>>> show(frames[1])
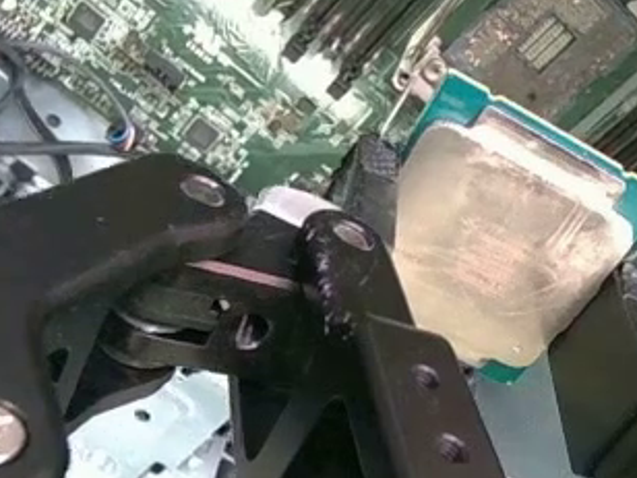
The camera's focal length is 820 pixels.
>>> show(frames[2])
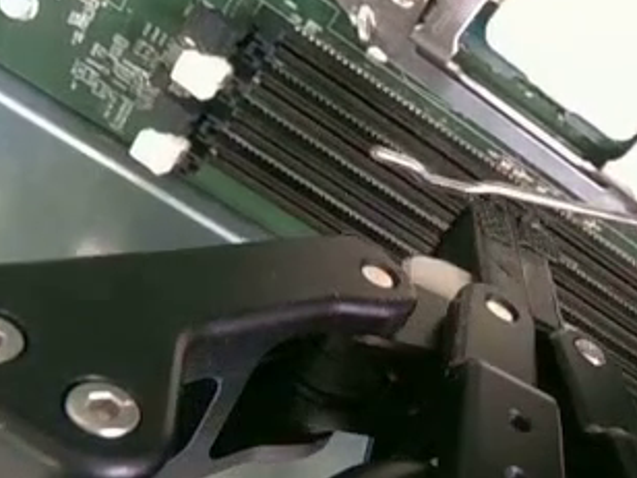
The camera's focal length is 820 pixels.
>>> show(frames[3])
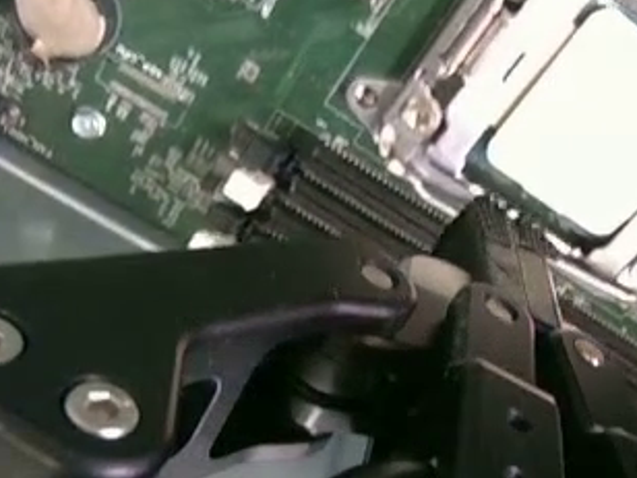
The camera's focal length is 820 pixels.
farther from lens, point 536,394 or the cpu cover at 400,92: cpu cover at 400,92
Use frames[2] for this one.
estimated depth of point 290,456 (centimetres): 10.9
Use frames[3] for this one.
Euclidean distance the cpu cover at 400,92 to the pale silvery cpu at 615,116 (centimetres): 4.9
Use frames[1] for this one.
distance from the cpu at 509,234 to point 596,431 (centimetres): 3.6
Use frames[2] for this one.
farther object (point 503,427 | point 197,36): point 197,36
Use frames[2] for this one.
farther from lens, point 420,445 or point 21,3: point 21,3
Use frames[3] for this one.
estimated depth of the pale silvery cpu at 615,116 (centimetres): 17.7
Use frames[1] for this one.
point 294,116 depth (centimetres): 33.5
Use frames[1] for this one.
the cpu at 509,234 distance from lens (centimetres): 14.0
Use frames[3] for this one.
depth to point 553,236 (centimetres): 19.9
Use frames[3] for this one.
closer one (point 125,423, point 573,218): point 125,423
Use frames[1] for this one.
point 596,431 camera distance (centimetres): 12.7
